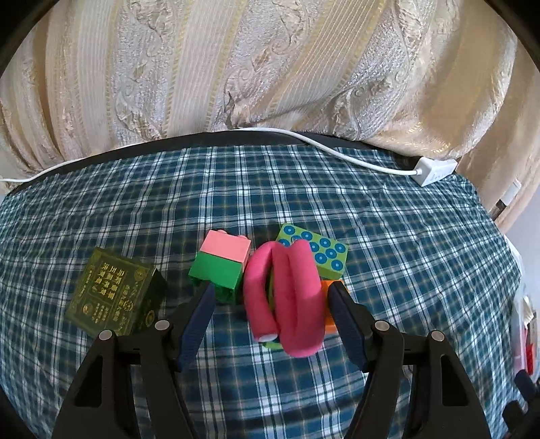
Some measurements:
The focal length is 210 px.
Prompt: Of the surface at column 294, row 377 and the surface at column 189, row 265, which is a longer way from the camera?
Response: The surface at column 189, row 265

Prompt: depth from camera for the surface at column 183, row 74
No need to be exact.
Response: 0.20 metres

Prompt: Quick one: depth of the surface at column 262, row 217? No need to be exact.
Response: 0.20 metres

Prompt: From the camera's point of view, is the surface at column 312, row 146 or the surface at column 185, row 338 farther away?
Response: The surface at column 312, row 146

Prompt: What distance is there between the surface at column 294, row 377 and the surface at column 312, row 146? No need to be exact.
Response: 0.29 metres

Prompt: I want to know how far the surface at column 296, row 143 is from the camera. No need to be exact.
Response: 0.29 metres

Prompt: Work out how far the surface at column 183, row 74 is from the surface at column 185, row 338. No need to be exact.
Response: 0.30 metres

